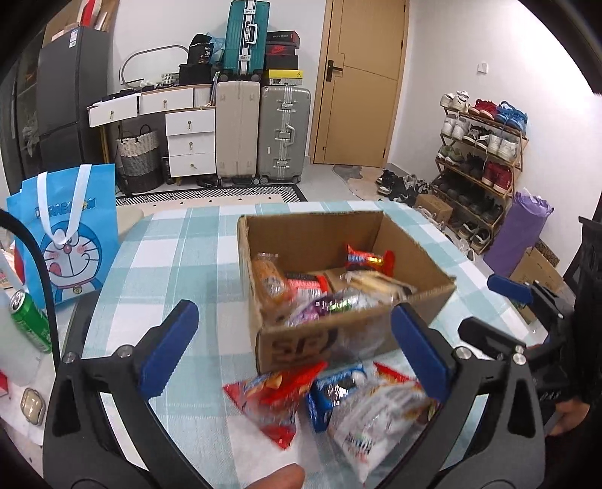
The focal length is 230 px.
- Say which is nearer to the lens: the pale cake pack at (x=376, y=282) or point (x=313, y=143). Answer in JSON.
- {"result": "pale cake pack at (x=376, y=282)"}
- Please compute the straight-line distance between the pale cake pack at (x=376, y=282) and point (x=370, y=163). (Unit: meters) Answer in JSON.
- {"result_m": 3.39}
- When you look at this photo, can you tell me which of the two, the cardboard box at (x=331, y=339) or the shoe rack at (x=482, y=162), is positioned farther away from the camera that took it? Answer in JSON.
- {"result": "shoe rack"}
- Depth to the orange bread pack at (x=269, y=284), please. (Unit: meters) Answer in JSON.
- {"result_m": 0.27}
